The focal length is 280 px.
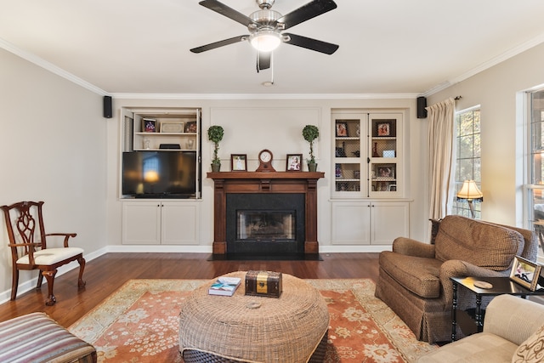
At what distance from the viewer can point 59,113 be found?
11.9 ft

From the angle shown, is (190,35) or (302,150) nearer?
(190,35)

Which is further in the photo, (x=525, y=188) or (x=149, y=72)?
(x=149, y=72)

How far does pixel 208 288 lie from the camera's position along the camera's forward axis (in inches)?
81.6

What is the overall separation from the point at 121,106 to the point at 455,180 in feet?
17.3

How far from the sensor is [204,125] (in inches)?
184

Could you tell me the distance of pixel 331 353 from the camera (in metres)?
2.01

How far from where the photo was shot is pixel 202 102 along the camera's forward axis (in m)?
4.69

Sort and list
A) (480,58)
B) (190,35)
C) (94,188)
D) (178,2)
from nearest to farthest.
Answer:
1. (178,2)
2. (190,35)
3. (480,58)
4. (94,188)

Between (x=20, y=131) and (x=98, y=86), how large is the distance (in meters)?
1.50

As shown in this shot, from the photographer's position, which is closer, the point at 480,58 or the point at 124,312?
the point at 124,312

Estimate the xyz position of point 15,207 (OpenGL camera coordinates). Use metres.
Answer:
(-2.71, -0.27, -2.98)

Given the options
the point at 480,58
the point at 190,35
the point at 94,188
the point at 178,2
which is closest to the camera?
the point at 178,2

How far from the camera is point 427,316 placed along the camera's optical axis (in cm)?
212

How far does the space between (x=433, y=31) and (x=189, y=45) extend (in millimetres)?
2396

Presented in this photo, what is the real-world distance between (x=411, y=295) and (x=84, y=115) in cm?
467

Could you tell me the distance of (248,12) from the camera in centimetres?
233

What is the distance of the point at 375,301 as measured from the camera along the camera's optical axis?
2.84m

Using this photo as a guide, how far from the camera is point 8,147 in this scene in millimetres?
2934

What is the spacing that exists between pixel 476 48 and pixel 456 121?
118cm

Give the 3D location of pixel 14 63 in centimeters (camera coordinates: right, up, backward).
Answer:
(-274, 126, -300)

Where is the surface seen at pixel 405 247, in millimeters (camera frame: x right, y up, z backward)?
(1353, -670, -2850)

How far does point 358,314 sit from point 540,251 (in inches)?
79.4
